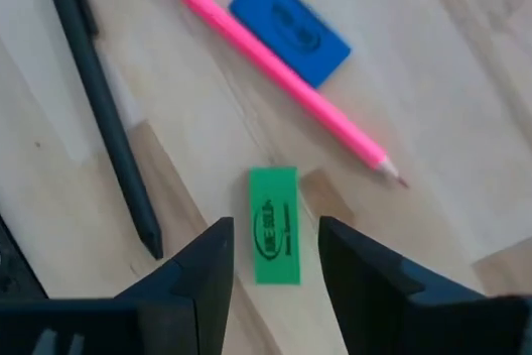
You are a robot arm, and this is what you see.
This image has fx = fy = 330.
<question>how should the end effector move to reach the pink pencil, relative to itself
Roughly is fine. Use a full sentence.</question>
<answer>The TCP reaches the pink pencil after a tool-frame translation of 0 inches right, 2 inches up and 1 inch forward.</answer>
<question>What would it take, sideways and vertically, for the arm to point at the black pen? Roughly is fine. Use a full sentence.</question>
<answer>In its own frame, the gripper should go toward the black pen by 3 inches left and 1 inch up.</answer>
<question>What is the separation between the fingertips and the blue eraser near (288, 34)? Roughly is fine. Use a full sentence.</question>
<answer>The straight-line distance between the gripper tips and the blue eraser near (288, 34) is 3 inches.</answer>
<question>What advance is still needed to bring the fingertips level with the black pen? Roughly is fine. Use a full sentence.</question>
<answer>For the fingertips to be even with the black pen, the arm must advance 2 inches.</answer>
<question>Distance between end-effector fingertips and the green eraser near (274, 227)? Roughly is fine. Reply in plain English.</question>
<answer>Distance from the fingertips to the green eraser near (274, 227): 1 inch.</answer>
